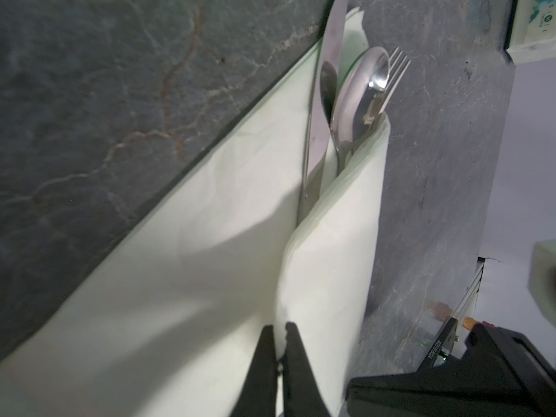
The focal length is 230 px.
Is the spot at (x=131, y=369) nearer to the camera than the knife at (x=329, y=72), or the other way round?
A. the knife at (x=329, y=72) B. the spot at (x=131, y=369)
B
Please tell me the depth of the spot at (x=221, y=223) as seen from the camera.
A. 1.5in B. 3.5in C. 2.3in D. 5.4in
B
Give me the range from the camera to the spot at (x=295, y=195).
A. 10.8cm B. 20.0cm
A
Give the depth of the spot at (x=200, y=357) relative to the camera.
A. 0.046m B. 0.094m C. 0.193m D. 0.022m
B
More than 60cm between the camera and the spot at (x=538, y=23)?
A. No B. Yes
A
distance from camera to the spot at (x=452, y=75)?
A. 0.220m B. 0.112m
A
